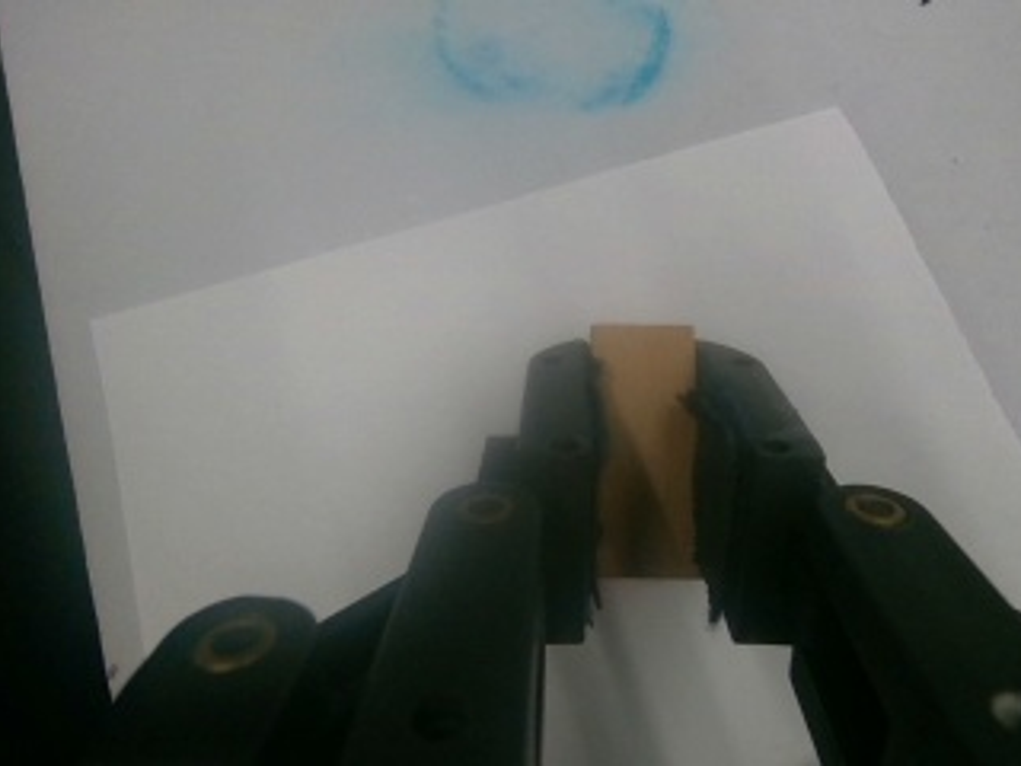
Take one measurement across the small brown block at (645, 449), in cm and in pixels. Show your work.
Actual size ≈ 3.4 cm
Opposite edges: (644, 326), (647, 575)
Apparent size = √((647 − 644)² + (575 − 326)²) = 249 px
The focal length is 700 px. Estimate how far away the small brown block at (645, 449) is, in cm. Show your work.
Distance from the camera = focal length × actual size / apparent size = 700 × 3.4 / 249 = 9.6 cm
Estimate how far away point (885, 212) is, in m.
0.132
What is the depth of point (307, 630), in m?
0.060
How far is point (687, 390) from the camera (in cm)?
9.7
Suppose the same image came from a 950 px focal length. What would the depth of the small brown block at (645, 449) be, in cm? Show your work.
Distance from the camera = focal length × actual size / apparent size = 950 × 3.4 / 249 = 13.0 cm
